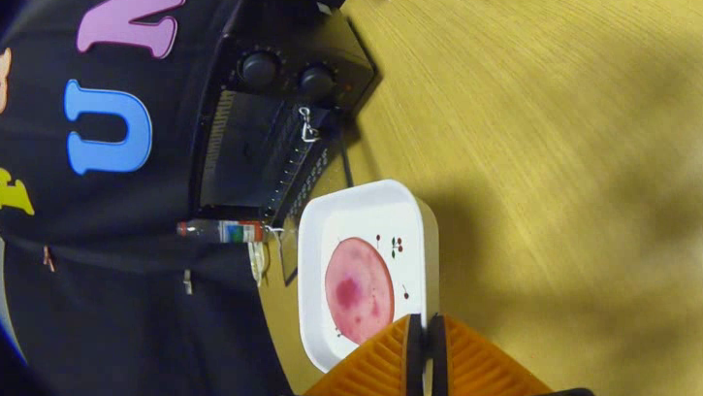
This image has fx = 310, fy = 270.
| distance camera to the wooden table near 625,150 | 12.4 centimeters. |
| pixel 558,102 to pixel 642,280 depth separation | 5.0 centimeters. |
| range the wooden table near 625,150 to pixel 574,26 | 11.0 centimeters. |
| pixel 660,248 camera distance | 10.3 centimeters. |
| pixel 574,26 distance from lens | 14.1 centimeters. |
